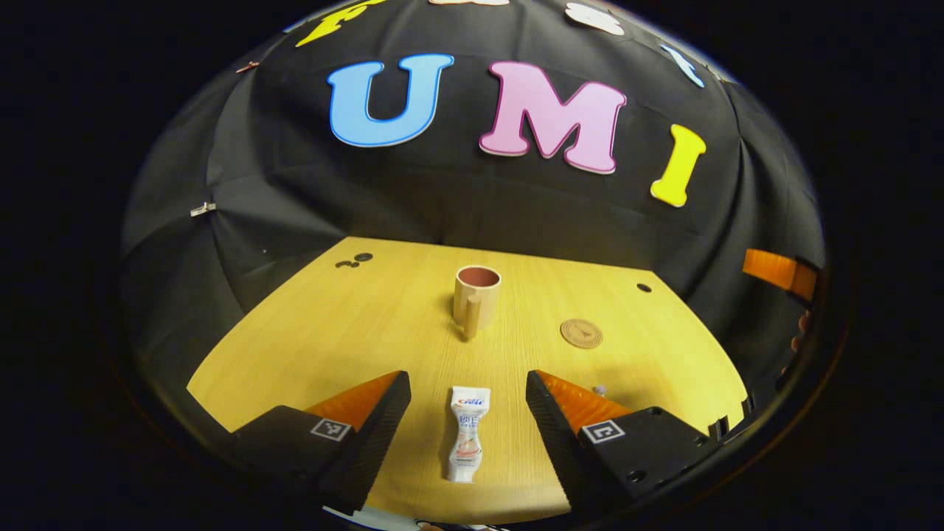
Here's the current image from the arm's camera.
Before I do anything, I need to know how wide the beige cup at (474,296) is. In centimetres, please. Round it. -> Around 7 centimetres
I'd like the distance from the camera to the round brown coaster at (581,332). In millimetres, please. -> Around 411 millimetres
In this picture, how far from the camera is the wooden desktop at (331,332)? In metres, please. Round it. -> Around 0.35 metres
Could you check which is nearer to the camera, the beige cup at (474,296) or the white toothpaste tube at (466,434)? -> The white toothpaste tube
